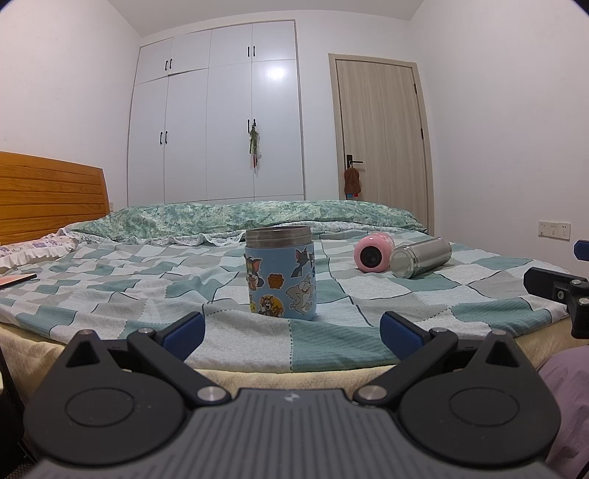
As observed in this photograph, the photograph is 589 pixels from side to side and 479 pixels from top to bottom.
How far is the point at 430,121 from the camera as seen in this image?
2.275 m

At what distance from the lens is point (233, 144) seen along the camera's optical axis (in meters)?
2.291

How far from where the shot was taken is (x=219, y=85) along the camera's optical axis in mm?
2218

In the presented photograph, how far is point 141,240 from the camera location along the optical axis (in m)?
1.057

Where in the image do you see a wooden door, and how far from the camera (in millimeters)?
(381, 140), 2318 millimeters

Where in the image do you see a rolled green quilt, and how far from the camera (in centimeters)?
[257,217], 119.4 centimeters

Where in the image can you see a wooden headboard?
(51, 199)

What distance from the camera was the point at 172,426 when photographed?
0.046 metres

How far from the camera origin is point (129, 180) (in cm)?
230.5

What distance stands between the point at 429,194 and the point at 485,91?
3.833 feet

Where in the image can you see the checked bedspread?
[147, 294]

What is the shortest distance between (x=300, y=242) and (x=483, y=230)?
1.972 metres

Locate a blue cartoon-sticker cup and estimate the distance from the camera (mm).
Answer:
(281, 270), 292 mm

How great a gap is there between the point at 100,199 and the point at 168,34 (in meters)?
1.979

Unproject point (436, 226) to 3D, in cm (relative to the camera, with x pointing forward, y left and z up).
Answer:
(239.4, -135.7, 18.4)

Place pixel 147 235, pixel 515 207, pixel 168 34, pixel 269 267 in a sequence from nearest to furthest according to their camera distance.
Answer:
pixel 269 267, pixel 147 235, pixel 515 207, pixel 168 34

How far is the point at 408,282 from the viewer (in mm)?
445

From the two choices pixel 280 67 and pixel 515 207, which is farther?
pixel 280 67

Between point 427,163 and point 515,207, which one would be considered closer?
point 515,207

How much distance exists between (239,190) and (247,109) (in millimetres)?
758

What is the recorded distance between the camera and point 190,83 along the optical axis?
2.204m

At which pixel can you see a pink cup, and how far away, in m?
(373,251), 0.545 m

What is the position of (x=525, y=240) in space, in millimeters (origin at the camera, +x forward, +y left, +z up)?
(1242, -1407, 29)
